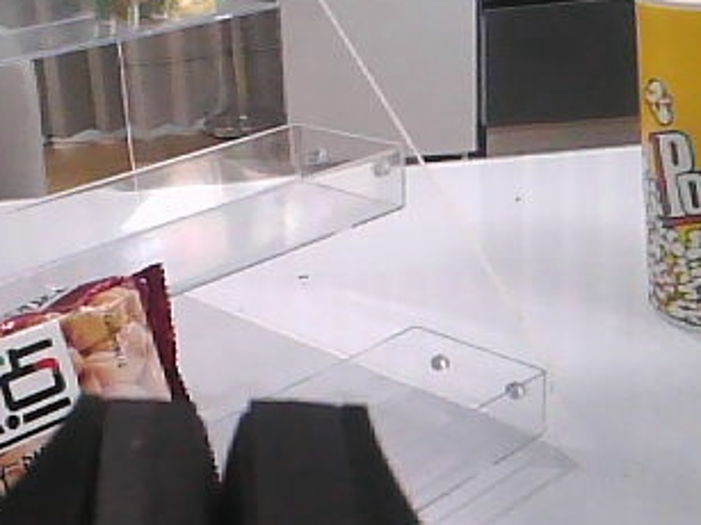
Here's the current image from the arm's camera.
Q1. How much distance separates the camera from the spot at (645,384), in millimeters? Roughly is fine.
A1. I'd estimate 576 mm.

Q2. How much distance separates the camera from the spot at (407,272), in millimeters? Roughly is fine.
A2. I'd estimate 731 mm.

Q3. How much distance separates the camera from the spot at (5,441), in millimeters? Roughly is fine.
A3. I'd estimate 352 mm.

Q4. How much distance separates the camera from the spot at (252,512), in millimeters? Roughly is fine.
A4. I'd estimate 92 mm.

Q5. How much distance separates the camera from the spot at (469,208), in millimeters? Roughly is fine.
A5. I'd estimate 842 mm.

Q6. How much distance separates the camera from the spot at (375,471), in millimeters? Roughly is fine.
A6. I'd estimate 102 mm.

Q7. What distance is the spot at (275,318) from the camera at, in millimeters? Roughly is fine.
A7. 676 mm.

